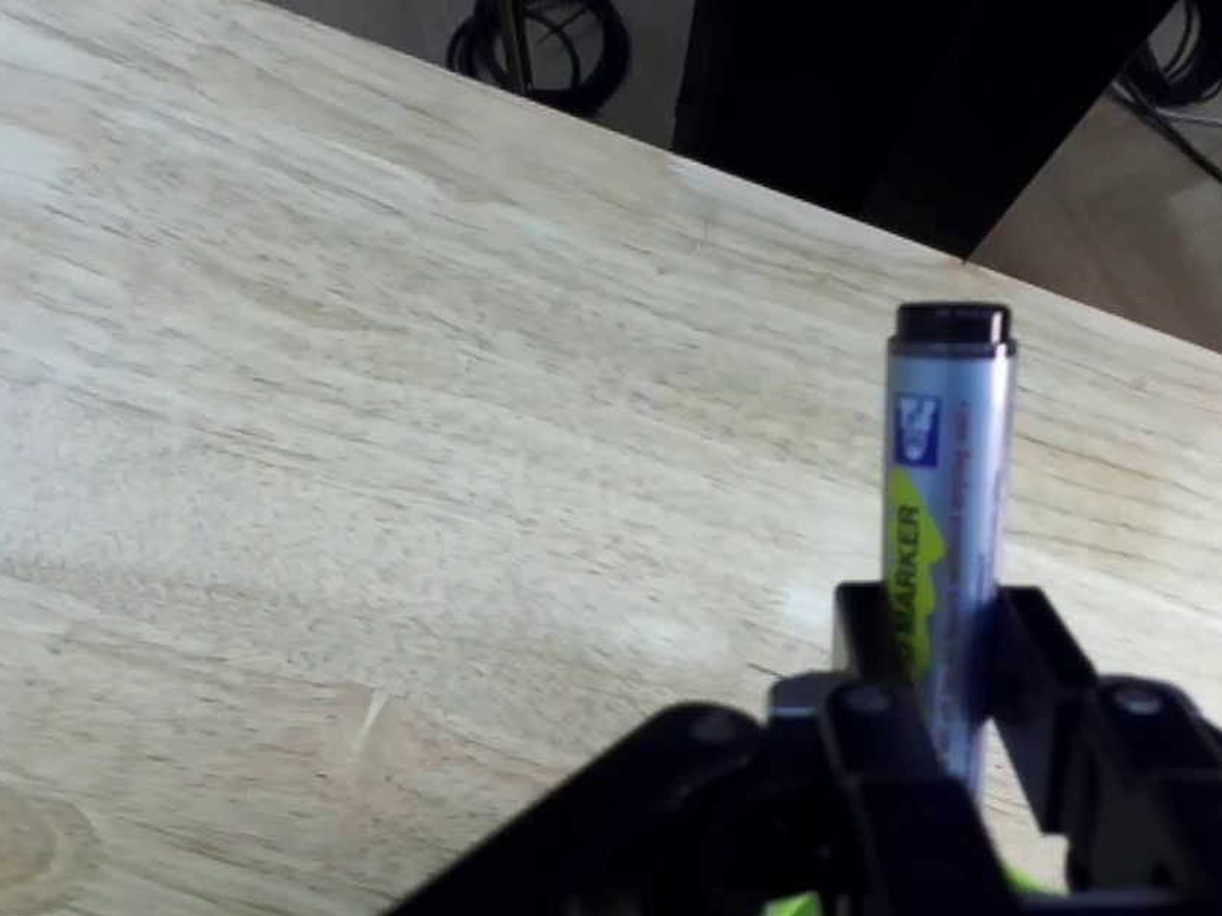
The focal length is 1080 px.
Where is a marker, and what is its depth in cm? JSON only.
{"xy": [946, 428], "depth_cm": 15.7}
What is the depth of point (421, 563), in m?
0.313
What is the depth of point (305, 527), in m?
0.309
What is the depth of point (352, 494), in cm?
31.3
